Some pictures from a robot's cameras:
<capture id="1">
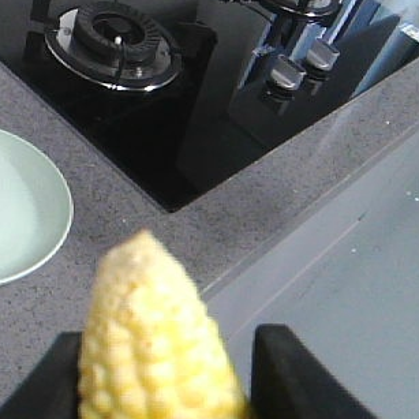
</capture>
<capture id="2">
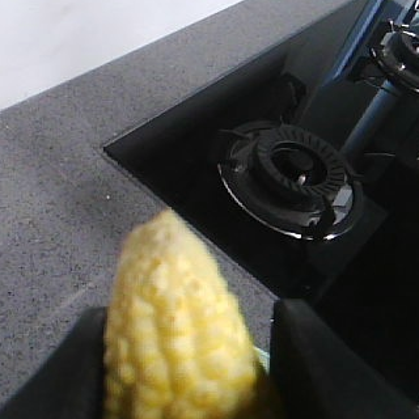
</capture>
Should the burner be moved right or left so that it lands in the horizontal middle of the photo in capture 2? left
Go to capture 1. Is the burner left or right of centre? left
